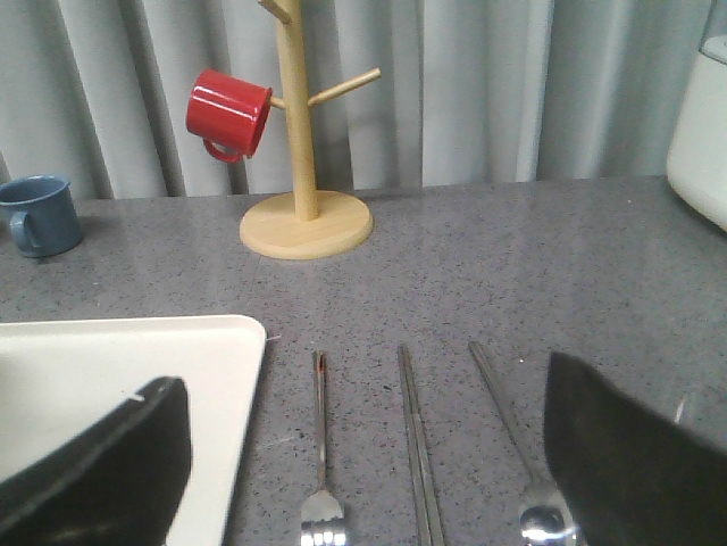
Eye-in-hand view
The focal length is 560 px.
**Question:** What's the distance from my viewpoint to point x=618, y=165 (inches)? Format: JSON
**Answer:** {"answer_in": 28.7}

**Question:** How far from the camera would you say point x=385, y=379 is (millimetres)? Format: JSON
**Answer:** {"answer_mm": 419}

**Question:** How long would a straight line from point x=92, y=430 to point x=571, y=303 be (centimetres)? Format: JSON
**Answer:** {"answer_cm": 45.8}

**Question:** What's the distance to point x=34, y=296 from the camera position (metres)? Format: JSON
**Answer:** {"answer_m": 0.534}

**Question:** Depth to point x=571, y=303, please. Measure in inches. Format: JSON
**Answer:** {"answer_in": 19.2}

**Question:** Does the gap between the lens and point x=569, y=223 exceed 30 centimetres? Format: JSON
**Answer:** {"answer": true}

